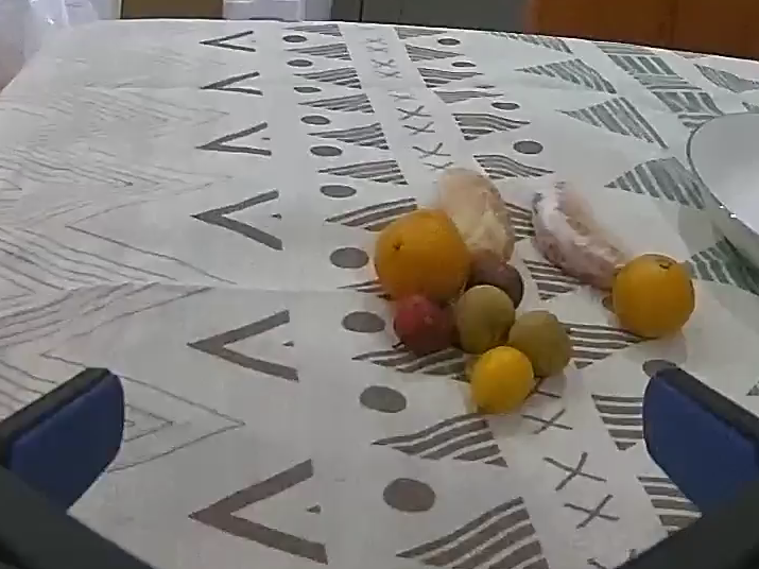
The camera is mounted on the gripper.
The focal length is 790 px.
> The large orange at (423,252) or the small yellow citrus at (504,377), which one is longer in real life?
The large orange
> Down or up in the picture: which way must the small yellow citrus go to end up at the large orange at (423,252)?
Up
